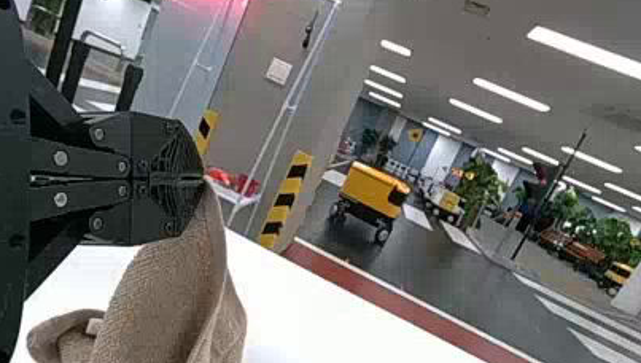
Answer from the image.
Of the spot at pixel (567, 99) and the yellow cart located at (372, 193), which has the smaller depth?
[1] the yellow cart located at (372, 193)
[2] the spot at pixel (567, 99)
[1] the yellow cart located at (372, 193)
